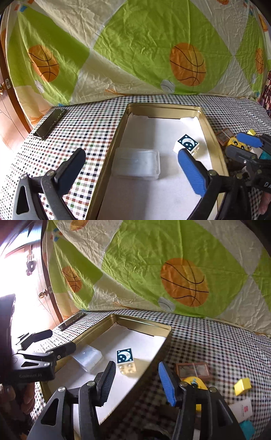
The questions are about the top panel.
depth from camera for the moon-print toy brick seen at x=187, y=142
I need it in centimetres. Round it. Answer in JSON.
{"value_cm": 18}
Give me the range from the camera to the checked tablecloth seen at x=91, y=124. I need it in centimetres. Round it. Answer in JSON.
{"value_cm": 30}
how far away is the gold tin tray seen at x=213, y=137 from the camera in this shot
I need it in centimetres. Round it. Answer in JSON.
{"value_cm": 18}
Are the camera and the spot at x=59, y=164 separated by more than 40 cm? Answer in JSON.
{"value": false}
